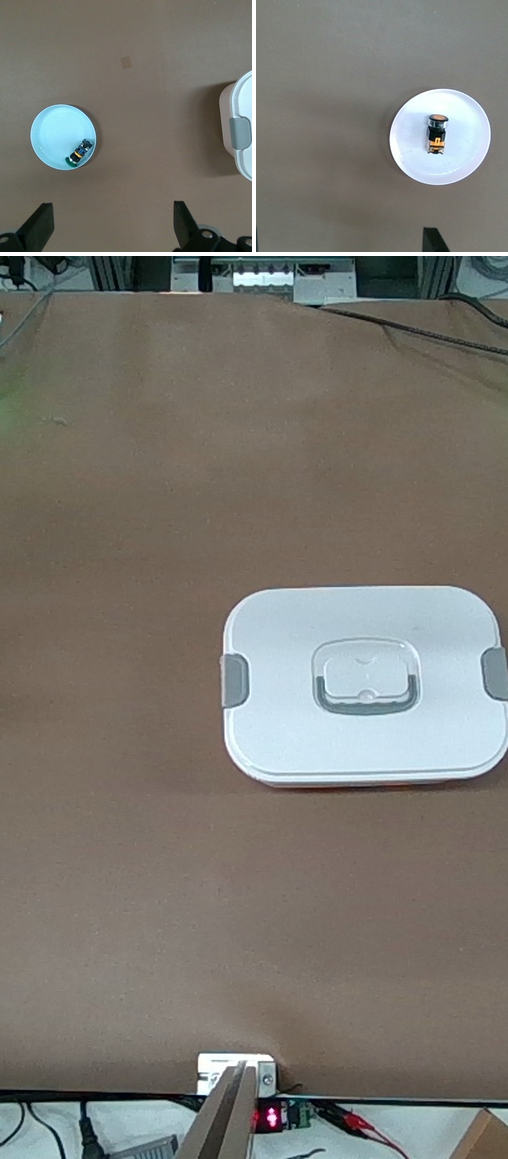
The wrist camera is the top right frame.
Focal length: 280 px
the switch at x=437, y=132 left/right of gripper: right
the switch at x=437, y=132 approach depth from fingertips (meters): 0.337
